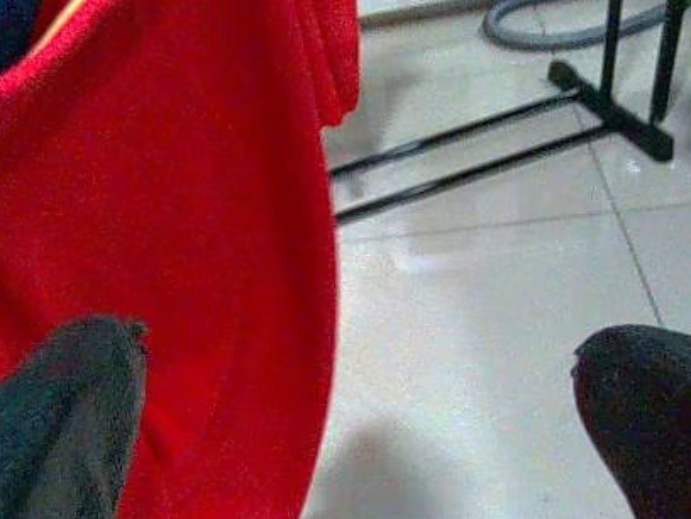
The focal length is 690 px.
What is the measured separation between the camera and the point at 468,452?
0.85 m

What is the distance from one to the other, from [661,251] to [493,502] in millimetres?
459

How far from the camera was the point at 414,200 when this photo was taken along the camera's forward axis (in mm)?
1223

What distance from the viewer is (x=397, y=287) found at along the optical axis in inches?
42.28

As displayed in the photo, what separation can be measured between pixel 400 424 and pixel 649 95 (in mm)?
805

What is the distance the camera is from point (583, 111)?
129.6 centimetres

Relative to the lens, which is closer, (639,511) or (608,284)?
(639,511)

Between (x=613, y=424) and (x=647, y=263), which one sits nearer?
(x=613, y=424)

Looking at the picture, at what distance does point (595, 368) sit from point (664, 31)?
122.5cm

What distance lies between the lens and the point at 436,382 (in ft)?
3.06

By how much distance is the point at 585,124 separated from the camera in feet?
4.15

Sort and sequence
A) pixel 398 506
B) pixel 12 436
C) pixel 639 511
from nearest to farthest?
1. pixel 12 436
2. pixel 639 511
3. pixel 398 506

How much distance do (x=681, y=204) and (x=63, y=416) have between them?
1142 mm

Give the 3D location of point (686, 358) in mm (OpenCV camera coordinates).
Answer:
(41, 12, 83)

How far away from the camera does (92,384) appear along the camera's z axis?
2.90 inches

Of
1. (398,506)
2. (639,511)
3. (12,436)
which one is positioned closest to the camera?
(12,436)

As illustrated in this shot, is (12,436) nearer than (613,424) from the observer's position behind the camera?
Yes

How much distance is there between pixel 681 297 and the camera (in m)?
0.94

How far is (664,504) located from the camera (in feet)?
0.27

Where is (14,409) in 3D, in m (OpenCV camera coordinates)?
(-0.034, 0.015, 0.068)

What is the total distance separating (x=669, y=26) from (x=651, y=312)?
0.51 meters

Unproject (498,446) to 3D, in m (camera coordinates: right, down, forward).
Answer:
(0.189, 0.232, 0.846)

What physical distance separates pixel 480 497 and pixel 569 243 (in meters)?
0.44
